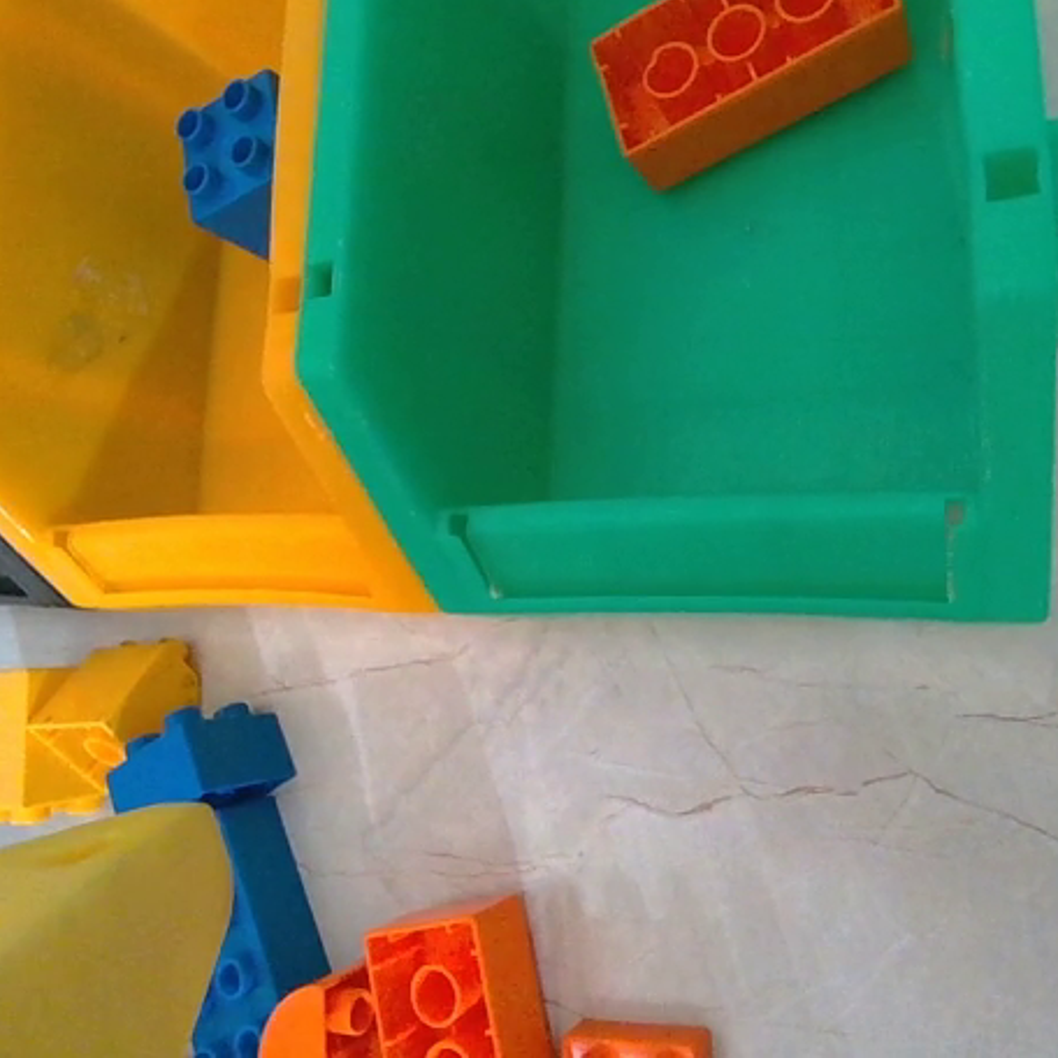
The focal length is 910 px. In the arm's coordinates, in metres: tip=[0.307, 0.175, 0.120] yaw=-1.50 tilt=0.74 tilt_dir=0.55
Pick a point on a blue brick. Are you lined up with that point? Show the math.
Blue brick: at (226, 135)
Going straight down, the gripper lands at: (850, 757)
Error right in the image ≈ -0.141 m
Error up in the image ≈ 0.154 m
Image right, in the arm's axes = (cos(yaw), sin(yaw)) = (cos(-1.50), sin(-1.50)) = (0.071, -0.997)
Image up, in the arm's axes = (-sin(yaw), cos(yaw)) = (0.997, 0.071)
Move = error right * image right + error up * image up = -0.141 * (0.071, -0.997) + 0.154 * (0.997, 0.071) = (0.144, 0.152) m
Target = tip + move = (0.307, 0.175) + (0.144, 0.152) = (0.451, 0.327) m
Distance to move = sqrt(0.144^2 + 0.152^2) = 0.209 m
Lined up (within 0.02 m)? 0.209 >= 0.02, so no
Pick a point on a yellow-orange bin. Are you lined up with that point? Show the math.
Yellow-orange bin: at (103, 390)
Going straight down, the gripper lands at: (850, 757)
Error right in the image ≈ -0.187 m
Error up in the image ≈ 0.094 m
Image right, in the arm's axes = (cos(yaw), sin(yaw)) = (cos(-1.50), sin(-1.50)) = (0.071, -0.997)
Image up, in the arm's axes = (-sin(yaw), cos(yaw)) = (0.997, 0.071)
Move = error right * image right + error up * image up = -0.187 * (0.071, -0.997) + 0.094 * (0.997, 0.071) = (0.080, 0.193) m
Target = tip + move = (0.307, 0.175) + (0.080, 0.193) = (0.387, 0.368) m
Distance to move = sqrt(0.080^2 + 0.193^2) = 0.209 m
Lined up (within 0.02 m)? 0.209 >= 0.02, so no
